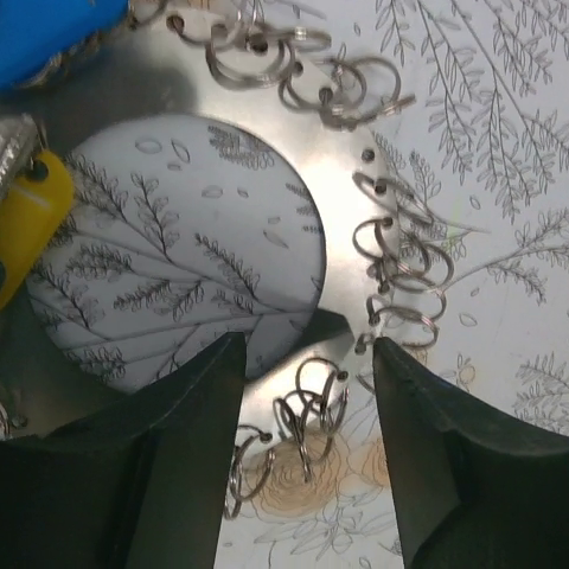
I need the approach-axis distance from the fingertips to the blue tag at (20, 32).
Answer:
2.9 cm
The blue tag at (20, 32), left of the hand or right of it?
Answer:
left
